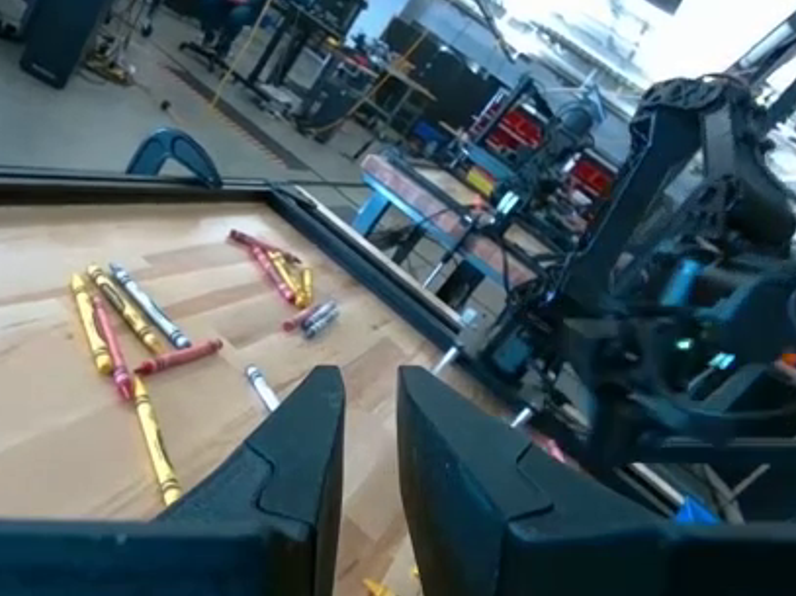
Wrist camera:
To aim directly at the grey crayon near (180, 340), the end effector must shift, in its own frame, down.
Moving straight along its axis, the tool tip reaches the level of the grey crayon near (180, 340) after 30.2 centimeters.
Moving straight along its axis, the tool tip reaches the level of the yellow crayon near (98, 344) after 25.5 centimeters.
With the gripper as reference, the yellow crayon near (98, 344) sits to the left.
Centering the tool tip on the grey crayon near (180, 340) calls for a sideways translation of 10.5 centimeters left.
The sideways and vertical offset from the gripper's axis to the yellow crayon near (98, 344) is 14.5 centimeters left and 10.9 centimeters down.
